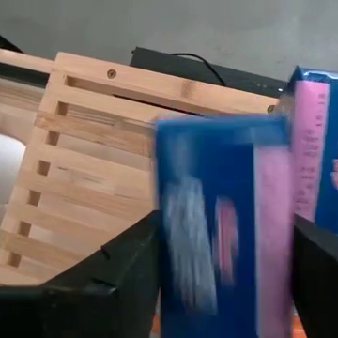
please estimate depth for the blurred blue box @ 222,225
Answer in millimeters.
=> Maybe 85 mm.
